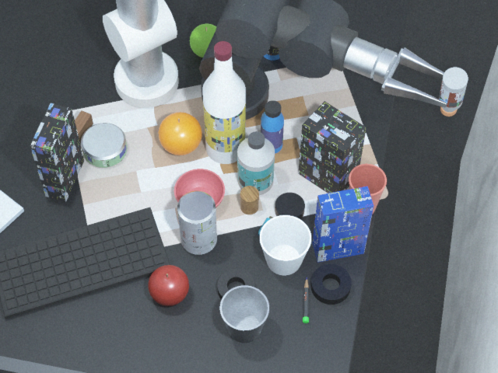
i need the depth for the box at x=341, y=224 approximately 1.81 meters
Depth estimate for the keyboard at x=79, y=262, please. approximately 1.89 meters
Let me check the distance from the keyboard at x=79, y=262 to the can at x=103, y=144. approximately 0.24 meters
Hey, which is nearer the camera, the surface at x=462, y=158 or the can at x=103, y=144? the can at x=103, y=144
How far away does the surface at x=412, y=55 sit from the point where this was shot? approximately 1.90 meters
Let me know the depth of the surface at x=44, y=3. approximately 2.23 meters
What's the range from the camera to the surface at x=155, y=269? approximately 1.89 meters
From this vantage point, how far off is the surface at x=125, y=293? approximately 1.88 meters
